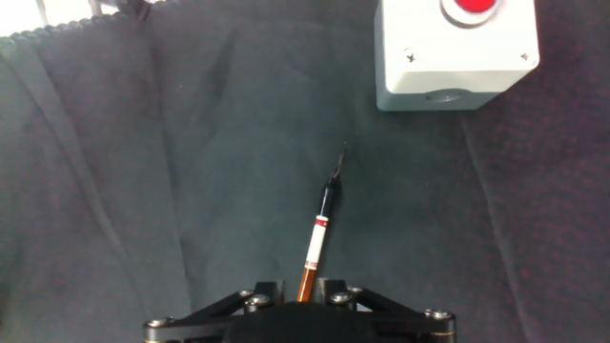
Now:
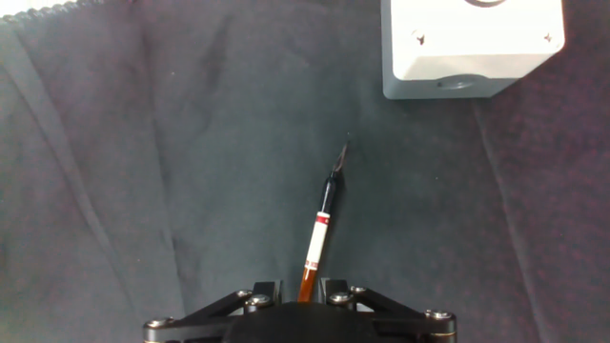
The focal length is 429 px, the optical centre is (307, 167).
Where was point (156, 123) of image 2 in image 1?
[165, 132]
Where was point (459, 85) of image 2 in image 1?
[447, 98]
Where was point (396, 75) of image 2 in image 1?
[388, 89]
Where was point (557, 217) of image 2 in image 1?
[538, 221]
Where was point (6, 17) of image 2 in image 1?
[25, 33]
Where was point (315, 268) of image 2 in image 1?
[314, 268]
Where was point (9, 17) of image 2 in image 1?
[27, 33]
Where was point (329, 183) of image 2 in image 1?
[327, 189]
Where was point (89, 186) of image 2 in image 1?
[101, 191]
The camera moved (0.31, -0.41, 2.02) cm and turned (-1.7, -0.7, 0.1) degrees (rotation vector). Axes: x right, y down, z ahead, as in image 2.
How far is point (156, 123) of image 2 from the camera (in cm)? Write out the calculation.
Match in image 1: (165, 132)
Lens distortion: small
Without the rotation = (165, 132) rotated by (1.7, 0.7, -0.1) degrees = (170, 120)
Parallax in x = 170 − 156 = 14 px
Pixels from centre = 170 − 307 = -137 px
Depth = (focal length × move right − pixels from centre × move ahead) ÷ parallax = (429 × 0.31 − (-137) × 2.02) ÷ 14 = (132.99 − (-276.74)) ÷ 14 = 409.73 ÷ 14 = 29.3 cm
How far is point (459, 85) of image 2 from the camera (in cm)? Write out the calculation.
Match in image 1: (447, 98)
Lens distortion: small
Without the rotation = (447, 98) rotated by (1.7, 0.7, -0.1) degrees = (453, 84)
Parallax in x = 453 − 459 = -6 px, too small to triangulate
Depth ≈ 25.9 cm
